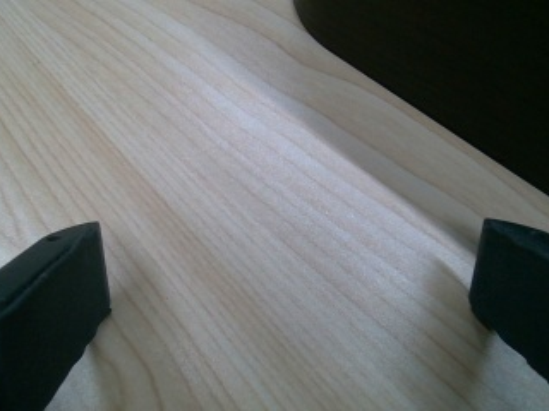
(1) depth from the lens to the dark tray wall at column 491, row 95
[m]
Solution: About 0.104 metres.
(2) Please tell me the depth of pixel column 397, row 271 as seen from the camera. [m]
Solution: About 0.100 metres.
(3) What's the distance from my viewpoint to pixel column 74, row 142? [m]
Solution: About 0.114 metres.
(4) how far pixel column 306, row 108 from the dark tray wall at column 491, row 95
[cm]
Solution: About 5.3 centimetres.
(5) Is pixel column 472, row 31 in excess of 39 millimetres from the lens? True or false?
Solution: True.
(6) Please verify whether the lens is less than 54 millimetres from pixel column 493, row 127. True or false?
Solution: False.
